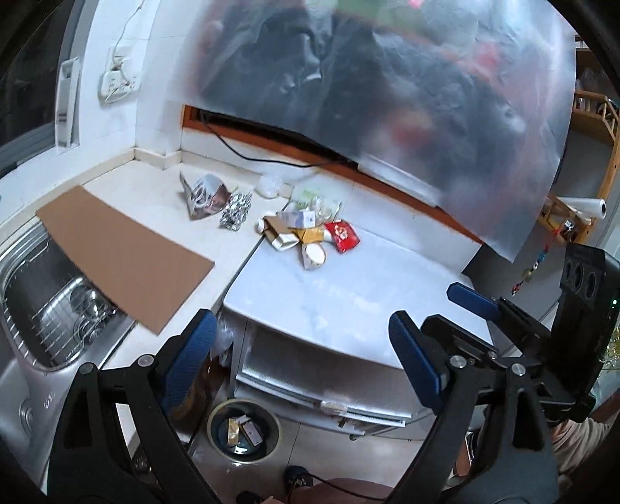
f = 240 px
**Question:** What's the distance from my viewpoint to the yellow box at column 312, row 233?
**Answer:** 0.515 m

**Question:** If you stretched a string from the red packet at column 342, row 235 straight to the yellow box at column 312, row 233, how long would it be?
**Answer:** 0.092 m

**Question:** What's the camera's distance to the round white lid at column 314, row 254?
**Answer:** 0.489 m

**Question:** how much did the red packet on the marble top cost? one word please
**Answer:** unknown

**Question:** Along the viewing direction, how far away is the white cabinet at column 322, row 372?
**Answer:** 0.490 m

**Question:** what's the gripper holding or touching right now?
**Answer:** nothing, it's empty

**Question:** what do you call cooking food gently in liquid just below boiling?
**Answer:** simmering

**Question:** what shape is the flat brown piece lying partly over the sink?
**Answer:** it's roughly a rectangle.

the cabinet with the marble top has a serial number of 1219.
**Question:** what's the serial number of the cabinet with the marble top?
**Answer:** its serial number is 1219.

